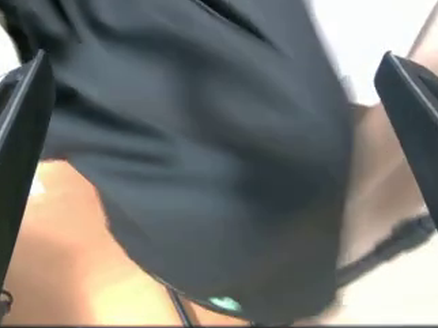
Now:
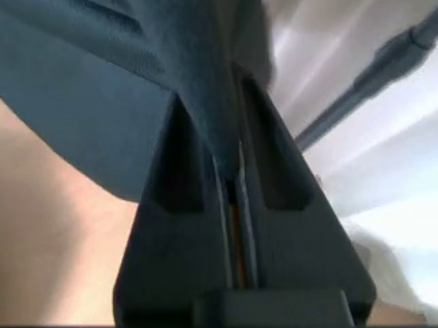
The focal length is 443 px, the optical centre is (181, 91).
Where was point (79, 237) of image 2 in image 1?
out of view
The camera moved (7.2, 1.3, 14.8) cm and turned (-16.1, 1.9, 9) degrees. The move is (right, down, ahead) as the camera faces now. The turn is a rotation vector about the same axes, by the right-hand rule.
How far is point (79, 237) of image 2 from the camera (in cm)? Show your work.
Match in image 1: out of view, so can't triangulate
Estimated depth ≈ 103.9 cm
